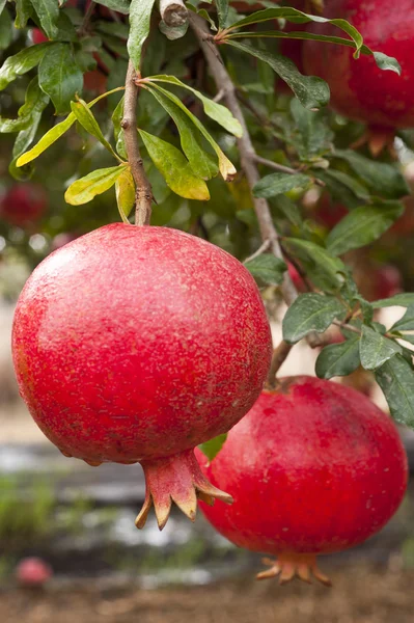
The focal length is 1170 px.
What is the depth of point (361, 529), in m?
0.554
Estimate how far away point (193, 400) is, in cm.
42.1
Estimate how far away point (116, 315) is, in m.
0.414
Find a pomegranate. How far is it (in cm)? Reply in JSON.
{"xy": [141, 354], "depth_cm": 41.2}
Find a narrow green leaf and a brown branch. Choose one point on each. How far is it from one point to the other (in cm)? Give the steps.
Narrow green leaf: pixel (292, 77), depth ≈ 49.8 cm
Brown branch: pixel (135, 154), depth ≈ 44.6 cm
Difference in the image plane ≈ 7.5 cm
Depth difference = 49.8 - 44.6 = 5.2 cm
Straight-line distance = √(difference in the image plane² + depth difference²) = √(7.5² + 5.2²) = 9.1 cm
